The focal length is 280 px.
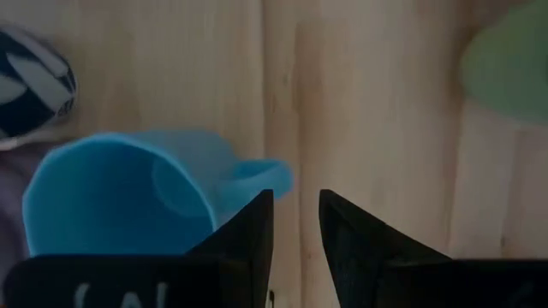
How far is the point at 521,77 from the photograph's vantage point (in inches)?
5.97

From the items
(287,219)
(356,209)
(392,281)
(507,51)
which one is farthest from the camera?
(287,219)

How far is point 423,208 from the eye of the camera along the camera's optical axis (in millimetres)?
248

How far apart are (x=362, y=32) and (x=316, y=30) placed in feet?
0.121

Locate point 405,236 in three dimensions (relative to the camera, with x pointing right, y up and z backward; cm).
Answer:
(3.2, -2.0, -6.8)

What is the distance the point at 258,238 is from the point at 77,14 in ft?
0.707

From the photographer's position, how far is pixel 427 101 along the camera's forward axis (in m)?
0.228

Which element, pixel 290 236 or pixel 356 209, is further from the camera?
pixel 290 236

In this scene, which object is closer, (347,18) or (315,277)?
(347,18)

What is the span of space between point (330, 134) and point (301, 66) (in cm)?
6.2

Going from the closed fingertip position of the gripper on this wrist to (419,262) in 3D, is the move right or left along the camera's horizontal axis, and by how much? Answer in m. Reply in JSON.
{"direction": "right", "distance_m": 0.019}

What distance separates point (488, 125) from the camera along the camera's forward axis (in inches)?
9.02

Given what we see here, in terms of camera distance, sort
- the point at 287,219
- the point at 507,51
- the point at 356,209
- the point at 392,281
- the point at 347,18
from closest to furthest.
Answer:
1. the point at 392,281
2. the point at 356,209
3. the point at 507,51
4. the point at 347,18
5. the point at 287,219

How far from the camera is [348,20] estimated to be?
0.218 meters

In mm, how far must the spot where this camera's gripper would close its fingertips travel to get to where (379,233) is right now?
43

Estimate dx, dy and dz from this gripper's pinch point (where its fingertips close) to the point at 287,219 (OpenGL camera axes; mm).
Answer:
(0, -39, -146)

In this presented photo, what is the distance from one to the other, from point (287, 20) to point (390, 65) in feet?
0.299

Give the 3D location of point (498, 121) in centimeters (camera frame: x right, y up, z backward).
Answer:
(18.5, 2.9, -22.8)

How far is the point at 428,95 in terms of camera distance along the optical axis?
227mm

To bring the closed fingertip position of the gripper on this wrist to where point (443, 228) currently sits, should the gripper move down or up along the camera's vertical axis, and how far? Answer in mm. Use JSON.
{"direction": "down", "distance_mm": 46}

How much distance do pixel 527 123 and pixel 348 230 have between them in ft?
0.807

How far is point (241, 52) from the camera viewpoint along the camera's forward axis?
18.8cm

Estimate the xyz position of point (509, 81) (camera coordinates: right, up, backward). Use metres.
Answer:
(0.139, 0.045, -0.163)

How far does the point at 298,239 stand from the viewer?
0.260 m

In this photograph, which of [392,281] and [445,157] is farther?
[445,157]

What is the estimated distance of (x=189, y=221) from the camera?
208 mm

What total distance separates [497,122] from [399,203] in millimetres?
104
